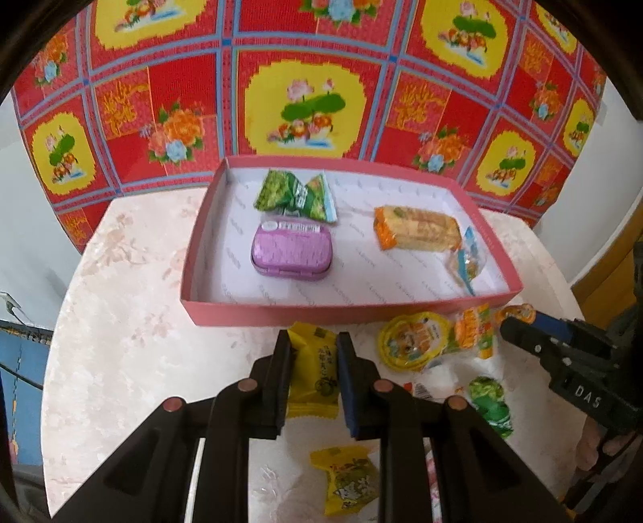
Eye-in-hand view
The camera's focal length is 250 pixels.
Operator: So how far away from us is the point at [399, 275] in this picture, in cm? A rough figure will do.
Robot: around 20cm
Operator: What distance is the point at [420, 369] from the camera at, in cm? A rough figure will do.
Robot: around 14cm
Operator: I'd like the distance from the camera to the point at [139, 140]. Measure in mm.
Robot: around 178mm
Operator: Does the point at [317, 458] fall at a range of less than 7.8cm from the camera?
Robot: no
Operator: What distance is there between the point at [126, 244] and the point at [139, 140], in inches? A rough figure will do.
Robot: around 4in
